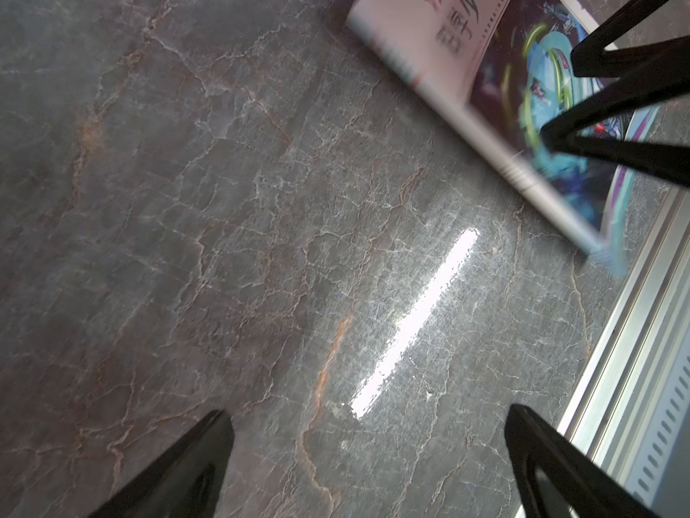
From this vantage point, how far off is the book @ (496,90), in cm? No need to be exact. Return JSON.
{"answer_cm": 21}
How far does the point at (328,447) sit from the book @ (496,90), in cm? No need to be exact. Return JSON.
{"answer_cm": 26}
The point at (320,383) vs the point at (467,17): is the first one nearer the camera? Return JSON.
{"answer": true}
